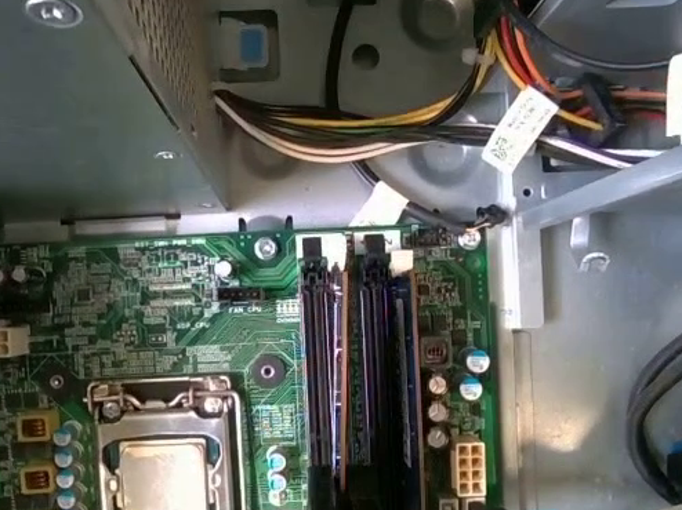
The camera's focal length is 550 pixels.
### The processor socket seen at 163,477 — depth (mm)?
The range from the camera to the processor socket seen at 163,477 is 190mm.

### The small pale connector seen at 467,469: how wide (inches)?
The real width of the small pale connector seen at 467,469 is roughly 0.5in.

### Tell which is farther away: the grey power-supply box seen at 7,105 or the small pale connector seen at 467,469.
Of the grey power-supply box seen at 7,105 and the small pale connector seen at 467,469, the one farther from the camera is the small pale connector.

